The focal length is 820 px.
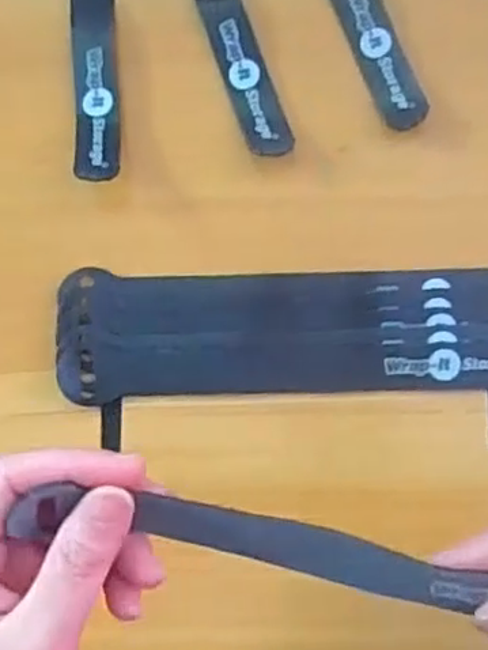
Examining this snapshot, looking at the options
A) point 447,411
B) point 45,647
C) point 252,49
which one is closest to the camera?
point 45,647

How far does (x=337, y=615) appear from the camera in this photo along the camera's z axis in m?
0.34

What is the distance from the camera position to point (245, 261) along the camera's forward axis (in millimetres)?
354

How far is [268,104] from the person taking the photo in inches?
14.27

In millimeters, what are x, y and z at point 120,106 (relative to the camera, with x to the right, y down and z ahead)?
(-54, -96, 369)

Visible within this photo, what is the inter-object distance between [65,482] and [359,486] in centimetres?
13.2

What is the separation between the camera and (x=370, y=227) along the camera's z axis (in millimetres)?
350

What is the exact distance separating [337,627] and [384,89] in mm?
228

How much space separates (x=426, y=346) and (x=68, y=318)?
5.87 inches

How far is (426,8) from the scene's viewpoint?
1.210ft

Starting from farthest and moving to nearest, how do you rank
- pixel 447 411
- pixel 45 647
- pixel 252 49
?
1. pixel 252 49
2. pixel 447 411
3. pixel 45 647

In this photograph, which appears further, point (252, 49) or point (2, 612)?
point (252, 49)

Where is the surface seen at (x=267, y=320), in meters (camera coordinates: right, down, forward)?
(0.010, -0.002, 0.348)

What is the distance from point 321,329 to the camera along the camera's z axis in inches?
13.57

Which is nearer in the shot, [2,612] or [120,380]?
[2,612]

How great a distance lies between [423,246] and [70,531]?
18.7 cm

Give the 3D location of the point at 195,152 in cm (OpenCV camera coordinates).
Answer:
(-2.2, -7.6, 36.9)

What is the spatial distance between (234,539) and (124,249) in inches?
6.01

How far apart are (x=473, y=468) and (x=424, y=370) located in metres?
0.04

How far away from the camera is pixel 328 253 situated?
1.148ft

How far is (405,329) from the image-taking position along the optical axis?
340 millimetres

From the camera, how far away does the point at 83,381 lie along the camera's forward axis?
34.5 centimetres

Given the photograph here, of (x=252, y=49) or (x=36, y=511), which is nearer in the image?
(x=36, y=511)
